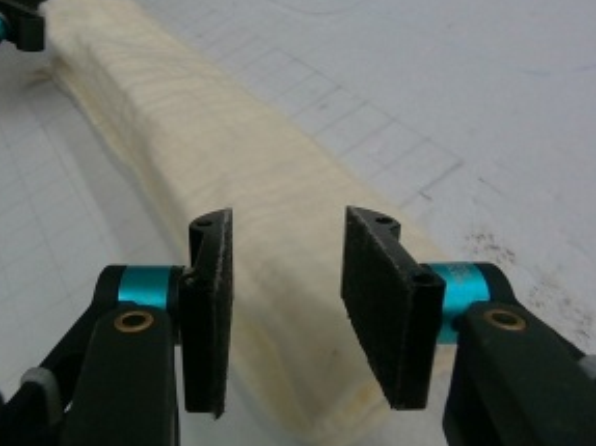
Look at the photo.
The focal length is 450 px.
Guess how far the cloth seen at (187, 127) is from the lens.
=> 214 millimetres.
Does the point at (405, 210) sit beyond the 100 millimetres mark from the camera? (Y/N)
=> Y.
How much distance separates the camera from the point at (152, 137)?
=> 211 millimetres.
Could you estimate how far the point at (532, 48) is from the camera?
=> 232 millimetres.
I need to know: is the point at (190, 193) nearer the camera than the point at (574, 25) is? (Y/N)
=> Y.
